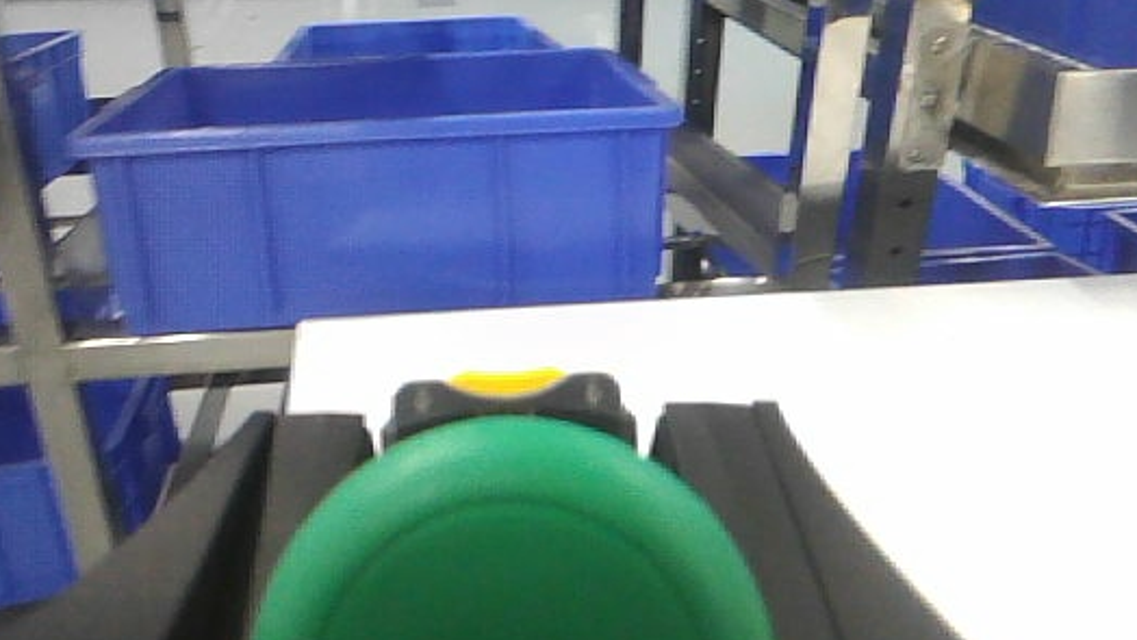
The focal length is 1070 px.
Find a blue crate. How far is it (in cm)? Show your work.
Location: (274, 194)
Opposite edges: (101, 203), (662, 176)
Size in pixels = sqrt((662 - 101)**2 + (203 - 176)**2) = 562 px
Physical size ~ 43.9 cm
Distance = focal length * physical size / size in pixels = 1070 * 43.9 / 562 = 83.6 cm
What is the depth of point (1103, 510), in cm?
61.2
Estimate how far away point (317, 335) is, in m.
0.77
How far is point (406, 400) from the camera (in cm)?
10.9
